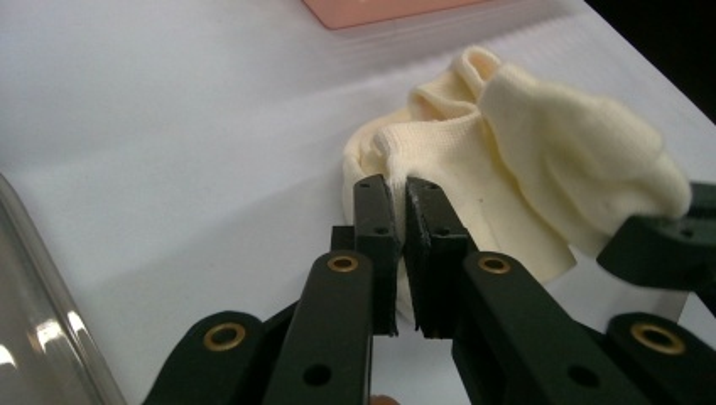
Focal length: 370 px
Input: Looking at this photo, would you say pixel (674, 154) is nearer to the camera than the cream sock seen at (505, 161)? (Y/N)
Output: N
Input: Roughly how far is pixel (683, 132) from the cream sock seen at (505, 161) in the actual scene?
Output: 11.2 inches
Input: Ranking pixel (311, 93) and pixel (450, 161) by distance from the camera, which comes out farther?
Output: Pixel (311, 93)
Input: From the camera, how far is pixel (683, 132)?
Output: 11.4 inches
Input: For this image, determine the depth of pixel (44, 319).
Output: 3.3 inches
